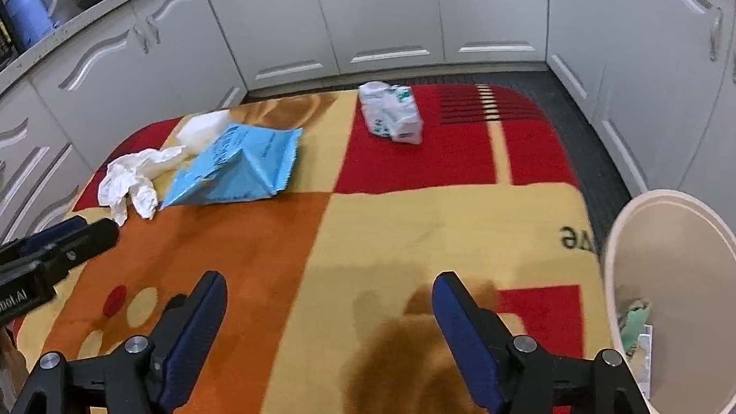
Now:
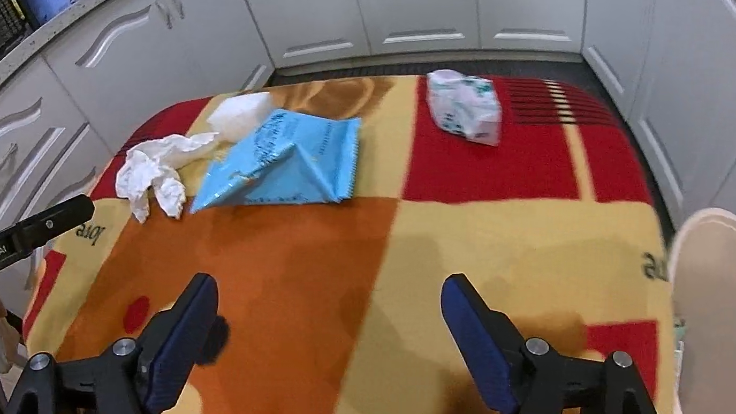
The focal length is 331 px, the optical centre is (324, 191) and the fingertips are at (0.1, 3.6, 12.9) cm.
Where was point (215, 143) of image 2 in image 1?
[183, 155]
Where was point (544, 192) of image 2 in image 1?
[462, 179]
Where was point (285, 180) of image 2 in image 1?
[236, 181]
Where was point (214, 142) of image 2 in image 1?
[182, 154]
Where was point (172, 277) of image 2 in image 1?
[145, 271]
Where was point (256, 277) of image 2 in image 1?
[212, 262]
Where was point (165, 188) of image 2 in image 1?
[140, 195]
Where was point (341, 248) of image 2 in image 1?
[281, 234]
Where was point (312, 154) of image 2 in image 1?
[256, 157]
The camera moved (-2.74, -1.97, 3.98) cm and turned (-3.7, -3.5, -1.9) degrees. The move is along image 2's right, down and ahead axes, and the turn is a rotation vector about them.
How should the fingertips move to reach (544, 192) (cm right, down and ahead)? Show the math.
Match in image 1: (462, 179)
Lens distortion: too large to triangulate
Estimated depth ≈ 17.9 cm
Right of the camera ≈ 14.2 cm
Down from the camera ≈ 0.0 cm
From the fingertips = (right, down, depth) - fingertips = (14.2, 0.0, 17.9) - (0.1, 3.6, 12.9) = (14.1, -3.6, 5.0) cm
Between the fingers? no
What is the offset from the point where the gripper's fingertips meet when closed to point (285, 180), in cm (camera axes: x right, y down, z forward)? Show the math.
Match in image 1: (236, 181)
Lens distortion: too large to triangulate
Estimated depth ≈ 21.8 cm
Right of the camera = (x - centre x) * depth / focal length = (285 - 324) * 21.8 / 331 = -2.6 cm
Down from the camera = (y - centre y) * depth / focal length = (180 - 191) * 21.8 / 331 = -0.7 cm
From the fingertips = (right, down, depth) - fingertips = (-2.6, -0.7, 21.8) - (0.1, 3.6, 12.9) = (-2.7, -4.3, 8.9) cm
Between the fingers? no
